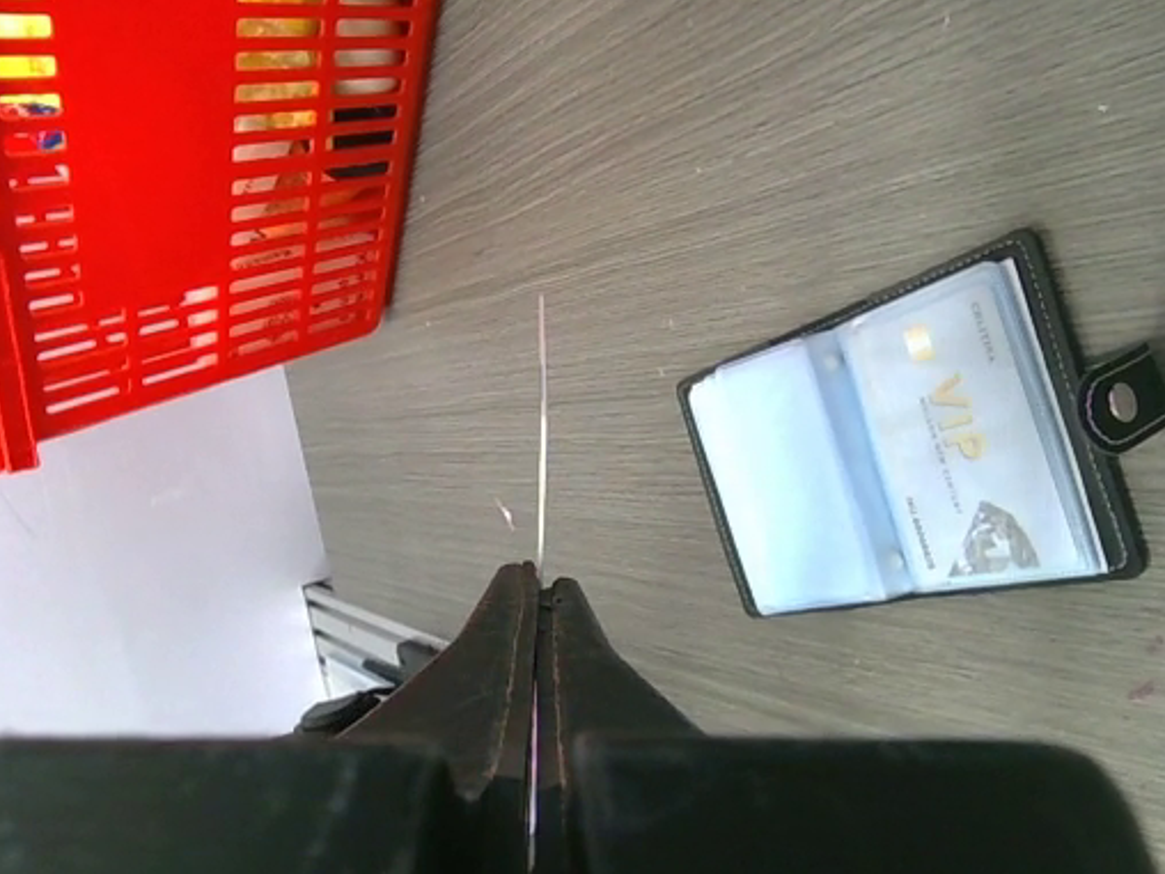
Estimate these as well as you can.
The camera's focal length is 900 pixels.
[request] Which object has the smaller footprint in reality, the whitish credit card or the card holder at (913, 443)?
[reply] The whitish credit card.
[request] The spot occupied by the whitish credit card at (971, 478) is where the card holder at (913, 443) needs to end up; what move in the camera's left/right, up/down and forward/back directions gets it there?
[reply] Right 0.5 inches; down 0.4 inches; back 0.5 inches.
